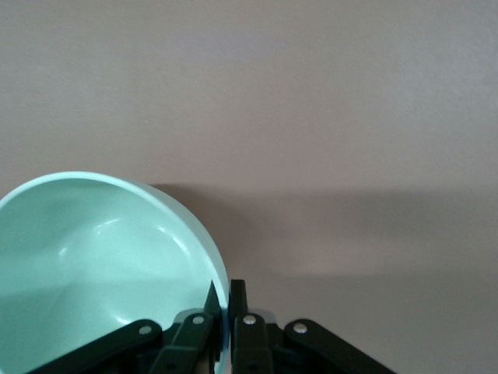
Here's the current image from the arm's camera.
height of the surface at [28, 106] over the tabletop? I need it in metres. 0.000 metres
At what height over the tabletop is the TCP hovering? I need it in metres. 0.034 metres
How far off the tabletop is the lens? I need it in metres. 0.188 metres
